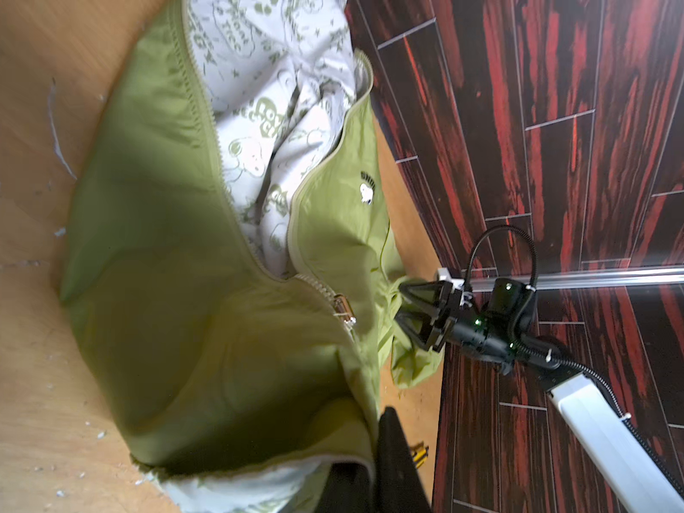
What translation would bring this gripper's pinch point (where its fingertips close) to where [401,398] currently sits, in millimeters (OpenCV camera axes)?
(112, 213, 471)

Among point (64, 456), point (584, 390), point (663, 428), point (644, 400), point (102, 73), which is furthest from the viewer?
point (644, 400)

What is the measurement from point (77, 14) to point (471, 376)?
94.5cm

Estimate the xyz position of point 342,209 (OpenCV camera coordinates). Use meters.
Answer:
(0.003, -0.054, 0.358)

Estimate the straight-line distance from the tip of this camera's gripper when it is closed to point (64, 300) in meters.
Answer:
0.203

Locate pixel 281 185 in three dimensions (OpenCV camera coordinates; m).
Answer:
(-0.054, -0.061, 0.274)

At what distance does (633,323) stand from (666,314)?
7.3 cm

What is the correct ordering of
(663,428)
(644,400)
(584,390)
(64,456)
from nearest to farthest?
(64,456) → (584,390) → (663,428) → (644,400)

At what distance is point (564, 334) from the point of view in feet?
2.434

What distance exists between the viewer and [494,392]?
75.2 centimetres

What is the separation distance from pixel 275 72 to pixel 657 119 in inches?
24.83

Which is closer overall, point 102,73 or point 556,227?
point 102,73

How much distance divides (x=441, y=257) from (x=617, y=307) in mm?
484

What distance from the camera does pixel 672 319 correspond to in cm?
63.4

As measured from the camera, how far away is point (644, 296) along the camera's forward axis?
0.690 metres

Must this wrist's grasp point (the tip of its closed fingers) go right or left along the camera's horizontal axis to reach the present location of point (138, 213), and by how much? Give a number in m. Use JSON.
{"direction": "left", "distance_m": 0.147}

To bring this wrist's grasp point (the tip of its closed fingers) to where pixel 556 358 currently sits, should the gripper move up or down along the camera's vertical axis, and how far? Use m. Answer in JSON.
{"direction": "down", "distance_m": 0.078}

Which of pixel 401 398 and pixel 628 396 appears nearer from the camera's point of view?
pixel 401 398

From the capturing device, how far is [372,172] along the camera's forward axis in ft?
1.430

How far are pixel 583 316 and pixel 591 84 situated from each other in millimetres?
581

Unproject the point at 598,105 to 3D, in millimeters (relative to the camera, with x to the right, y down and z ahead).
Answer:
(448, -247, 464)

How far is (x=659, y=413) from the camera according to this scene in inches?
22.01

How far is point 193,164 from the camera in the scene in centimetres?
22.8

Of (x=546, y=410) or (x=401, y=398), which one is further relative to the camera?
(x=546, y=410)

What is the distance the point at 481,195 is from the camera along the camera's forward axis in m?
0.683

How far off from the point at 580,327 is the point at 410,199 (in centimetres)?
57.9

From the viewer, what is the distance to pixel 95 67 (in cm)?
21.8
